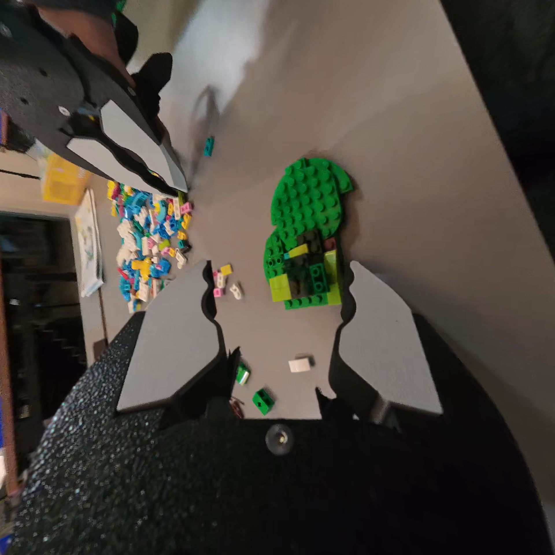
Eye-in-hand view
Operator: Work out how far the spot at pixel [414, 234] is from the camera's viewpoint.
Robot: I'd say 4.8 inches.
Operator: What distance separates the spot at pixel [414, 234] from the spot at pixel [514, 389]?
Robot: That's roughly 3.2 inches.
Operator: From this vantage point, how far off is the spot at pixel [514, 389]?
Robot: It's roughly 4.0 inches from the lens.
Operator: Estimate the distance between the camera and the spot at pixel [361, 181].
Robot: It's roughly 5.5 inches from the lens.
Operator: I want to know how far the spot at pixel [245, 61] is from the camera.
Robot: Somewhere near 7.6 inches.
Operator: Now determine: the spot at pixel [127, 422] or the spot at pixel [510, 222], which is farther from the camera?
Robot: Farther: the spot at pixel [510, 222]
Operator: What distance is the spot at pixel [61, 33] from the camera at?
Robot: The spot at pixel [61, 33] sits about 5.8 inches away.
